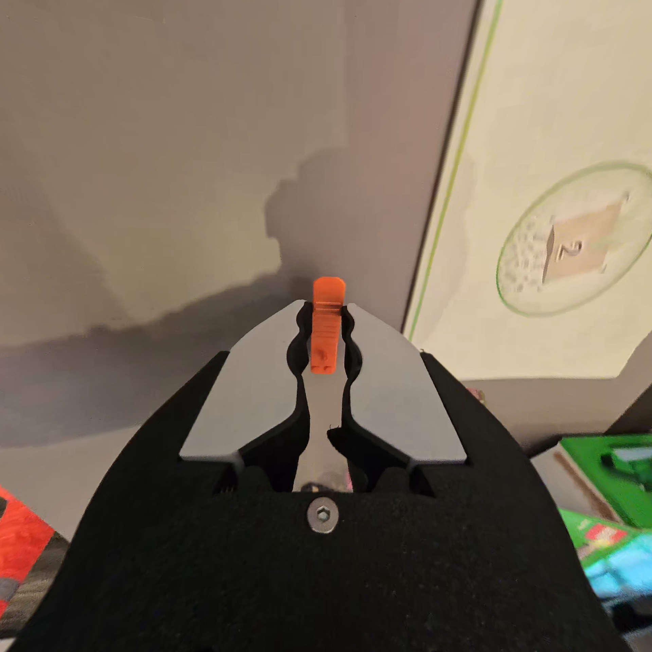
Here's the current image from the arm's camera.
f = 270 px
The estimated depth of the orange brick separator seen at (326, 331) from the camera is 5.8 inches.
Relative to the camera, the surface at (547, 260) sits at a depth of 6.2 inches.
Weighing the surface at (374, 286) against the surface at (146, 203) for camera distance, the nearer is the surface at (146, 203).
